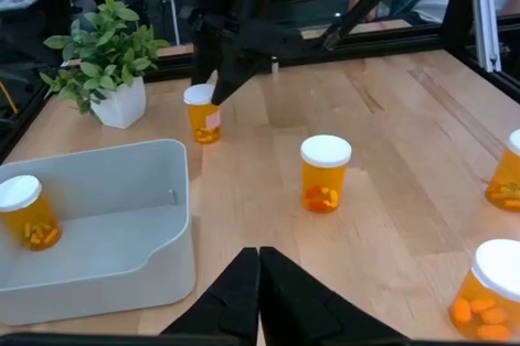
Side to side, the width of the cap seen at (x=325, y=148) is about 1.8 inches.
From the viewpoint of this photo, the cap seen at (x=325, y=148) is 13.1 inches away.
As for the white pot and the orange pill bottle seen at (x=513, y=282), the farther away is the white pot.
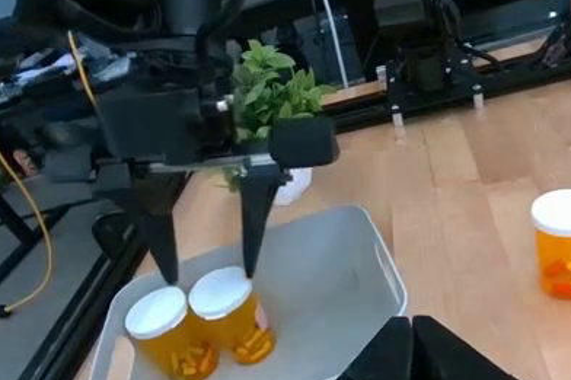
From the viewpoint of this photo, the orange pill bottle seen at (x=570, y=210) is 12.1 inches away.
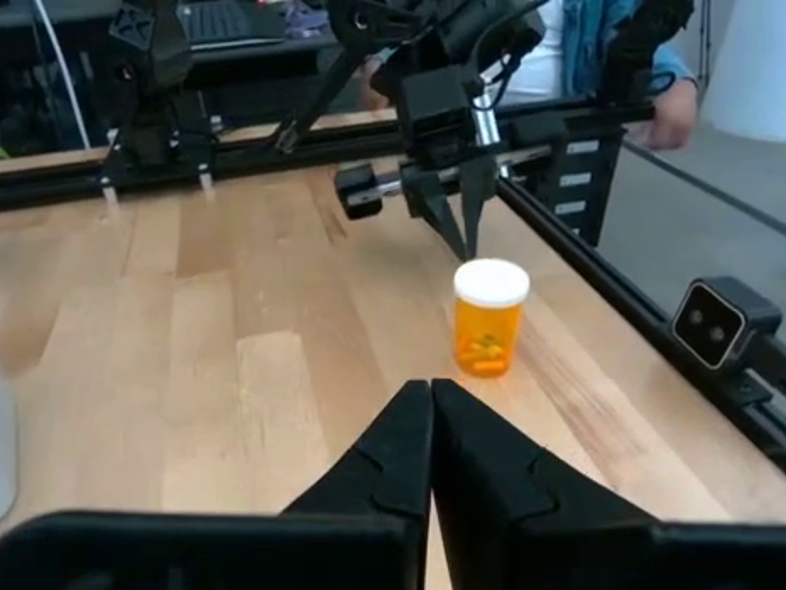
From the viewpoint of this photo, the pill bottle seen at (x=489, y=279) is 13.3 inches away.
